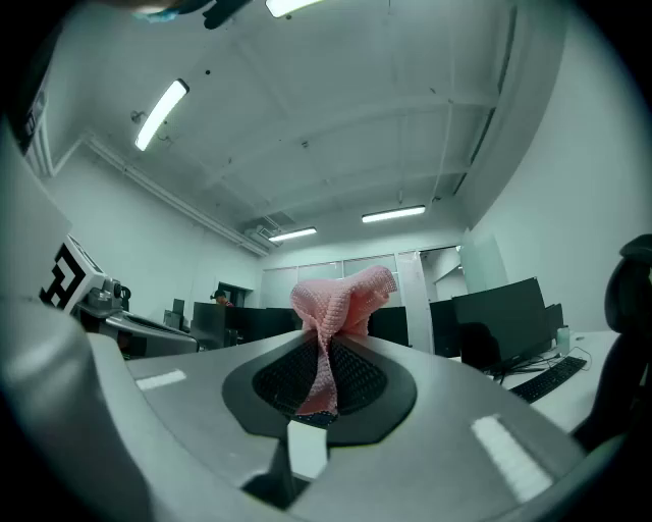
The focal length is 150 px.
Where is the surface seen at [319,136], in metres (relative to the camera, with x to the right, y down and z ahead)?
(-0.107, -1.767, 1.957)

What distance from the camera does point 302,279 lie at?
3.650m

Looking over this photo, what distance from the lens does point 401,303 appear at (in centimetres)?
270.7

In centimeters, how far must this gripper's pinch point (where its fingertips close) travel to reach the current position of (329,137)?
261.7

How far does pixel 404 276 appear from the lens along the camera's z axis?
2.856m

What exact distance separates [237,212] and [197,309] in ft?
9.896

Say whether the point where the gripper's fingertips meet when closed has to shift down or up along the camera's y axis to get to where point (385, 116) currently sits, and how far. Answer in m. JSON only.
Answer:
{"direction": "up", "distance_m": 1.982}

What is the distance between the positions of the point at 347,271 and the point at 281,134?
2.803 m

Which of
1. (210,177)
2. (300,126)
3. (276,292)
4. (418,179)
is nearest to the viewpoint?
(300,126)

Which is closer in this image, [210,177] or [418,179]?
[210,177]

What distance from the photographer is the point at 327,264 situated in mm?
3554

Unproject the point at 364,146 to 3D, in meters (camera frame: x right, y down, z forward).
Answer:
(0.606, -1.740, 2.134)

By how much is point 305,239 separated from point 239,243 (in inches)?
64.95

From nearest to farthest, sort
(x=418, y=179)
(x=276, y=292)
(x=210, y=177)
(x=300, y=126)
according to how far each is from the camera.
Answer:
(x=300, y=126)
(x=210, y=177)
(x=418, y=179)
(x=276, y=292)

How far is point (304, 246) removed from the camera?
12.992 ft

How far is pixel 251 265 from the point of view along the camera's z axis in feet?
13.254

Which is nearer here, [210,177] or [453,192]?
[210,177]

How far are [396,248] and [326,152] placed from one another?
2322 millimetres

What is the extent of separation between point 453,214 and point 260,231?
4578mm

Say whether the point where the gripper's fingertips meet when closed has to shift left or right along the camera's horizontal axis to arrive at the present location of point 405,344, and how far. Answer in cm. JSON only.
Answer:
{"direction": "right", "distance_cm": 50.7}

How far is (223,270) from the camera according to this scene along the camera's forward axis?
10.539 feet

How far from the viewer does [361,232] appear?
3.513 metres

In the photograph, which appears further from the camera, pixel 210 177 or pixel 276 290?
pixel 276 290

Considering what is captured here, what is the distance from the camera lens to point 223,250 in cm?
327.9

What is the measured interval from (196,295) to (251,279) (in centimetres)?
159.6

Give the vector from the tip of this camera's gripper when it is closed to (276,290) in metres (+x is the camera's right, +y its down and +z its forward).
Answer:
(-1.280, 0.868, 3.681)

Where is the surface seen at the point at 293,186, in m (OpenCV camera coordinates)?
(-0.666, -1.395, 2.944)
